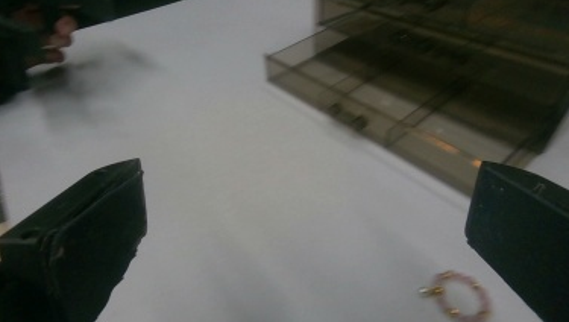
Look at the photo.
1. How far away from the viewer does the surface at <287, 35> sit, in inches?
16.7 in
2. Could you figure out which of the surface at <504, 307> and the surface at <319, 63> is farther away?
The surface at <319, 63>
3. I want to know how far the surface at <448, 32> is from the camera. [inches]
9.8 in
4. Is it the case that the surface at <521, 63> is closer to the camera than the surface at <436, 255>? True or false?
False
